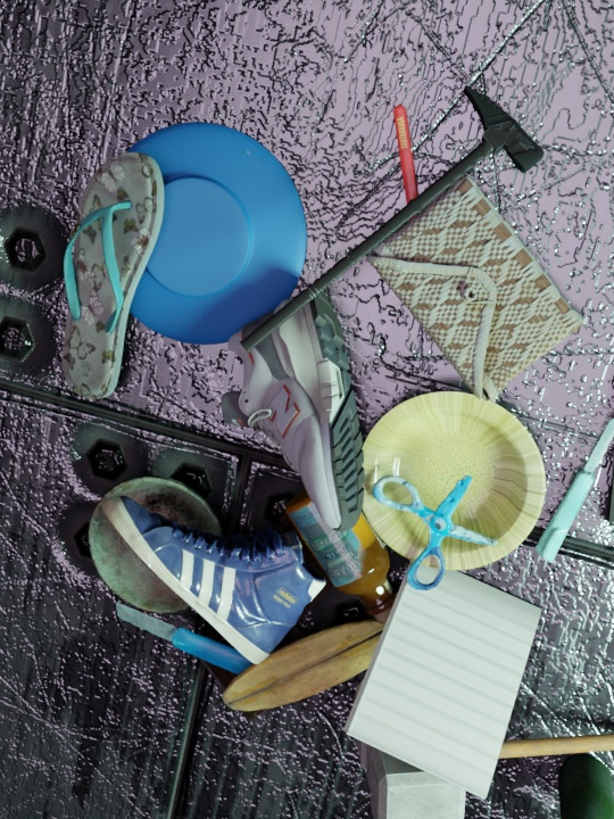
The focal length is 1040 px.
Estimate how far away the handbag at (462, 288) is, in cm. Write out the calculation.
Edge pixels: (418, 216), (533, 361)
Physical size across the view: about 17.5 cm
Size in the image = sqrt((533 - 418)^2 + (361 - 216)^2) = 185 px
Distance from the camera = focal length * physical size / size in the image = 1040 * 17.5 / 185 = 98.4 cm
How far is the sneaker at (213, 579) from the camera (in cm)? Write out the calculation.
Edge pixels: (106, 497), (274, 649)
Physical size across the view: about 22.9 cm
Size in the image = sqrt((274 - 106)^2 + (649 - 497)^2) = 227 px
Distance from the camera = focal length * physical size / size in the image = 1040 * 22.9 / 227 = 104.9 cm
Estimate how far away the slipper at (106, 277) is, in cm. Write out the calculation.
Edge pixels: (138, 152), (72, 389)
Physical size across the view: about 25.1 cm
Size in the image = sqrt((138 - 72)^2 + (389 - 152)^2) = 246 px
Distance from the camera = focal length * physical size / size in the image = 1040 * 25.1 / 246 = 106.1 cm
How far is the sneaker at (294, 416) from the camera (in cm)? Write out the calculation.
Edge pixels: (306, 302), (345, 530)
Physical size across the view: about 22.9 cm
Size in the image = sqrt((345 - 306)^2 + (530 - 302)^2) = 231 px
Distance from the camera = focal length * physical size / size in the image = 1040 * 22.9 / 231 = 103.1 cm
